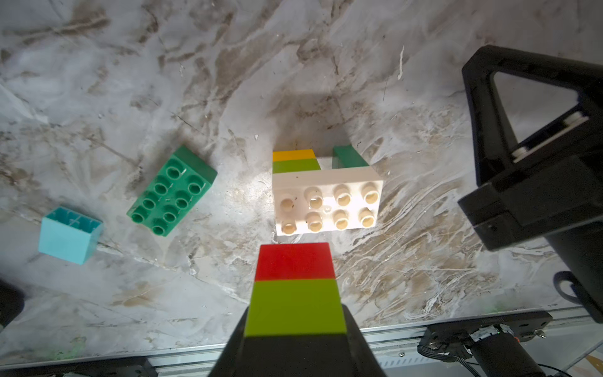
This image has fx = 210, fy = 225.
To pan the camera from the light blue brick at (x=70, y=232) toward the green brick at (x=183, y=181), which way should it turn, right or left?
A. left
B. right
B
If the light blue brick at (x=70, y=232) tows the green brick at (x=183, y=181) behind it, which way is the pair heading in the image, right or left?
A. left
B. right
A
